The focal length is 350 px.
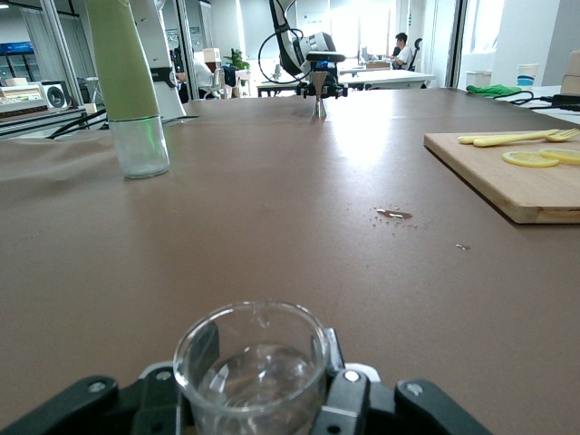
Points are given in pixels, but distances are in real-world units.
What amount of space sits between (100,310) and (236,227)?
140 millimetres

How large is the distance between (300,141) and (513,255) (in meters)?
0.48

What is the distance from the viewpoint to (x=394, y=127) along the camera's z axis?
2.503 feet

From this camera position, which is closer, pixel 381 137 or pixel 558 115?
pixel 381 137

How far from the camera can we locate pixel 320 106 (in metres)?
0.95

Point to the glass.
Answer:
(251, 366)

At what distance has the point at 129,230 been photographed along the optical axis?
0.35 metres

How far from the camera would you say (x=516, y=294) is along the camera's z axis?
221 mm

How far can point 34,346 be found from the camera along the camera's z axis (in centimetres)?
20.4

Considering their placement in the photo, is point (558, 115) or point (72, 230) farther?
point (558, 115)

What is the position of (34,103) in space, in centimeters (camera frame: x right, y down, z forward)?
(-126.3, -56.6, 170.3)

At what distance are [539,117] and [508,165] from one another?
500mm

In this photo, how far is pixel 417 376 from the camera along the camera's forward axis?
0.17m

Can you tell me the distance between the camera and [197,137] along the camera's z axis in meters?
0.78

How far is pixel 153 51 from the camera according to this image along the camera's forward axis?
0.95m

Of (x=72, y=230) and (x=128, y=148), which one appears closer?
(x=72, y=230)

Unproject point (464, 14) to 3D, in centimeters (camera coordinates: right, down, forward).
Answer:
(68.7, -81.6, 138.7)

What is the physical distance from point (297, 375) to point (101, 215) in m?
0.34
